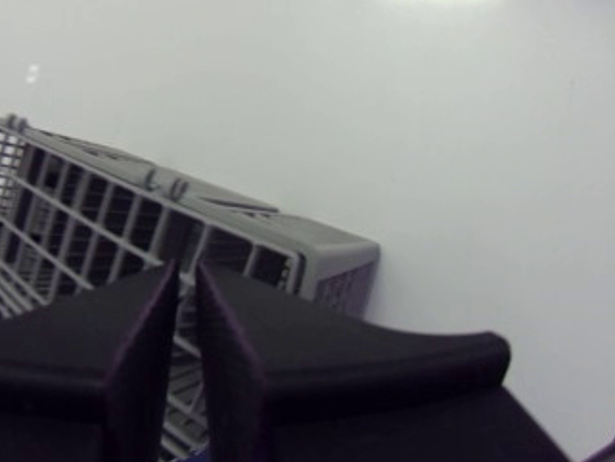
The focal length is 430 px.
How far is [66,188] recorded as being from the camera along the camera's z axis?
0.15 meters

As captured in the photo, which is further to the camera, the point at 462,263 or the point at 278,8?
the point at 278,8

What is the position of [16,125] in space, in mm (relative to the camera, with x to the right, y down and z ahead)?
(-134, -46, 164)

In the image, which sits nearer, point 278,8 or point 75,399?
point 75,399

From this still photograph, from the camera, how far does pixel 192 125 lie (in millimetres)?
270

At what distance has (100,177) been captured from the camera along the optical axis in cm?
14.4

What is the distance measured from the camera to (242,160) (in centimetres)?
25.7

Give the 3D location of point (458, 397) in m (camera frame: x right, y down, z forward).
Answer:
(0.019, 0.020, 0.048)

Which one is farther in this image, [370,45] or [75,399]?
[370,45]

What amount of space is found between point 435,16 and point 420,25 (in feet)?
0.04

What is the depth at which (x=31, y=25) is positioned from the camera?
34.7cm

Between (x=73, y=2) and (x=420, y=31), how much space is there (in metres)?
0.32

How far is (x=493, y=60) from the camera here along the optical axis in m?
0.21

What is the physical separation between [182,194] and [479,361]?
4.14 inches

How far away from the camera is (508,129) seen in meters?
0.20

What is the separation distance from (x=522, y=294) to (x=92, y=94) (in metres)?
0.33

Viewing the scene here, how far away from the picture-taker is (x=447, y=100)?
0.21m

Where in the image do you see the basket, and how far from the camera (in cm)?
(89, 209), 14.7 cm
